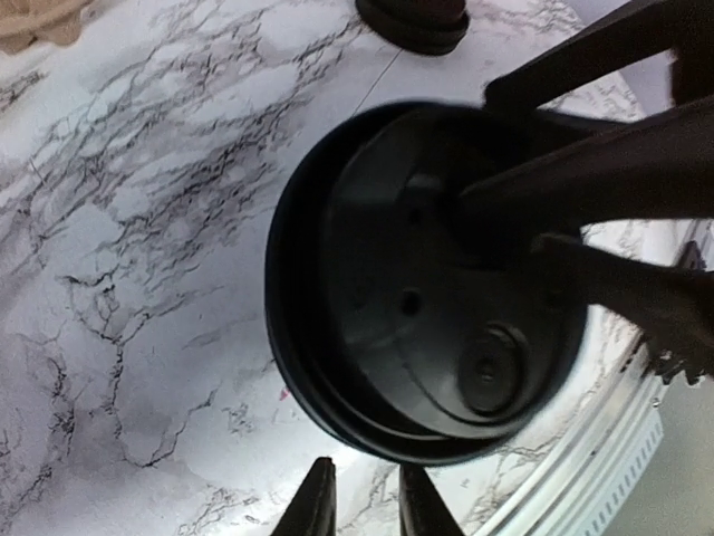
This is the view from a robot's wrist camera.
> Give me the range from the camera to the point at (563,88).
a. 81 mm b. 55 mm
a. 81 mm
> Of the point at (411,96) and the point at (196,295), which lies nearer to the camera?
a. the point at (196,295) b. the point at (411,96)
a. the point at (196,295)
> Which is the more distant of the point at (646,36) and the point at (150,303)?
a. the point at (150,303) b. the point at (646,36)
a. the point at (150,303)
